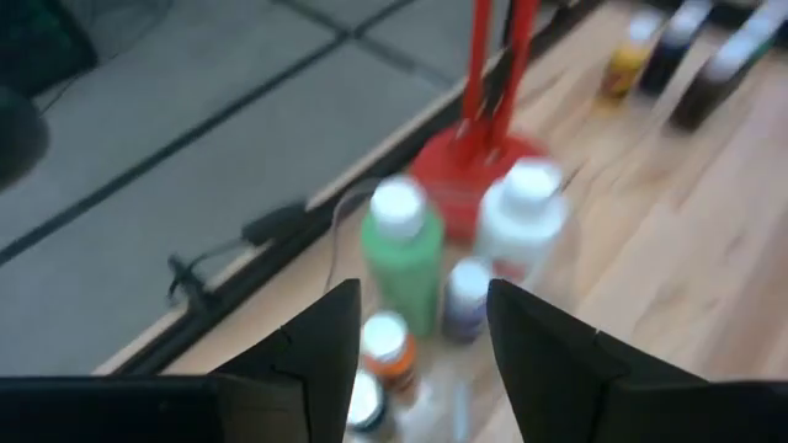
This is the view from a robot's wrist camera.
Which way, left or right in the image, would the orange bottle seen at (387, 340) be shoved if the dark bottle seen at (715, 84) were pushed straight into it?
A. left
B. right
A.
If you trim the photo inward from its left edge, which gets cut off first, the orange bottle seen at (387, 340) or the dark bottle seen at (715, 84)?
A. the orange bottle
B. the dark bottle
A.
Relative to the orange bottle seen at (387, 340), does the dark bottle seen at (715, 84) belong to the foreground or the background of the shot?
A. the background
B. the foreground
A.
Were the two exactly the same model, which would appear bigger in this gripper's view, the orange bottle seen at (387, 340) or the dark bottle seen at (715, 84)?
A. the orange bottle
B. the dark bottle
A.
